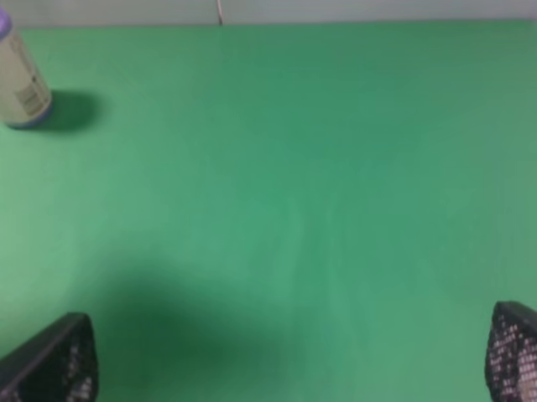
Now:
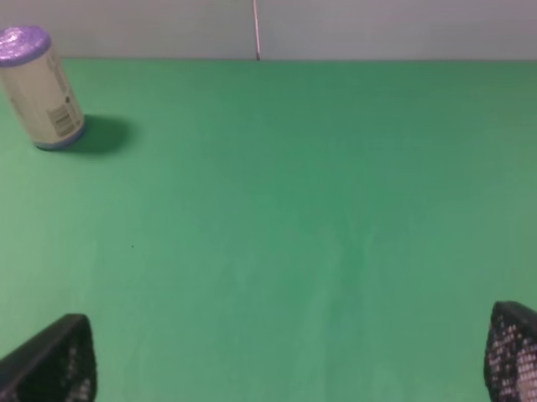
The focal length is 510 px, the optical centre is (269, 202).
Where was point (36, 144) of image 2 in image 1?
[7, 123]
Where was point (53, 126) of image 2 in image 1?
[22, 106]
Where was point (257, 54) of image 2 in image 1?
[219, 18]
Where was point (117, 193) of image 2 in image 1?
[92, 170]
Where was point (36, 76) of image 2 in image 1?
[1, 59]
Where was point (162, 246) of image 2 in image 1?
[139, 222]
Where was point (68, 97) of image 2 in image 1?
[34, 76]
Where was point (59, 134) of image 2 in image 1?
[29, 113]
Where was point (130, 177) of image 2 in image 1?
[102, 153]
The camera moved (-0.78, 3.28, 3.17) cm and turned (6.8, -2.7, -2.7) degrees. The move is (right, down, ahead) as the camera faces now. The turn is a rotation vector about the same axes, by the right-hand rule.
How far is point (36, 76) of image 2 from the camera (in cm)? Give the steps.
Match in image 1: (1, 59)
Lens distortion: small
Corrected for the turn = (1, 59) rotated by (-6.8, 2.7, 2.7) degrees = (43, 114)
Disparity in y = 114 − 76 = 38 px
Pixels from centre = 114 − 202 = -88 px
Depth = (focal length × move down − pixels from centre × move ahead) / disparity = (510 × 3.28 − (-88) × 3.17) / 38 = (1672.8 − (-278.96)) / 38 = 1951.76 / 38 = 51.4 cm
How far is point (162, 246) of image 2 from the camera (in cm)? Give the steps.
Match in image 1: (139, 222)
Lens distortion: small
Corrected for the turn = (139, 222) rotated by (-6.8, 2.7, 2.7) degrees = (161, 277)
Disparity in y = 277 − 246 = 31 px
Pixels from centre = 277 − 202 = 75 px
Depth = (focal length × move down − pixels from centre × move ahead) / disparity = (510 × 3.28 − 75 × 3.17) / 31 = (1672.8 − 237.75) / 31 = 1435.05 / 31 = 46.3 cm
